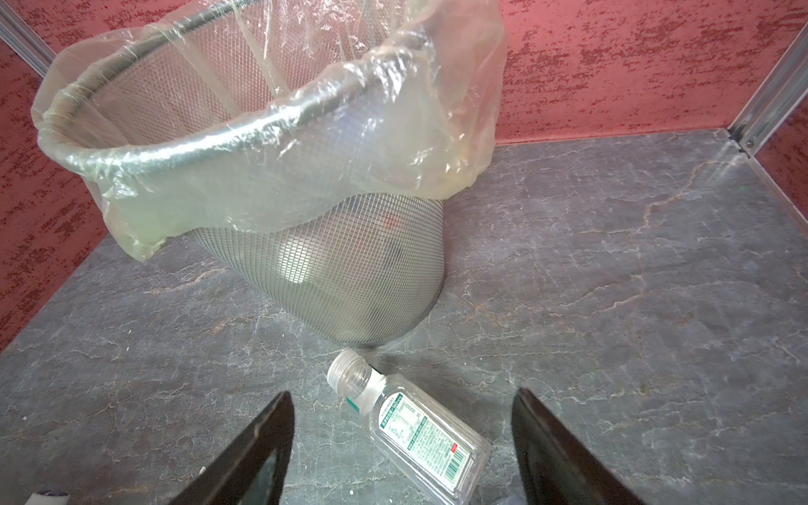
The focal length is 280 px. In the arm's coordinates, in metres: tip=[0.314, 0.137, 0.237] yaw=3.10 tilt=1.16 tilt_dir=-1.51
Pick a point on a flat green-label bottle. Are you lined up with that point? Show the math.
Flat green-label bottle: pixel (420, 437)
Going straight down, the gripper lands at: (446, 455)
Error right in the image ≈ -0.020 m
Error up in the image ≈ 0.012 m
Image right, in the arm's axes = (cos(yaw), sin(yaw)) = (cos(3.10), sin(3.10)) = (-0.999, 0.042)
Image up, in the arm's axes = (-sin(yaw), cos(yaw)) = (-0.042, -0.999)
Move = error right × image right + error up × image up = -0.020 × (-0.999, 0.042) + 0.012 × (-0.042, -0.999) = (0.019, -0.013) m
Target = tip + move = (0.314, 0.137) + (0.019, -0.013) = (0.333, 0.124) m
Distance to move = √(0.019² + (-0.013)²) = 0.023 m
Lined up (within 0.02 m)? 0.023 ≥ 0.02, so no
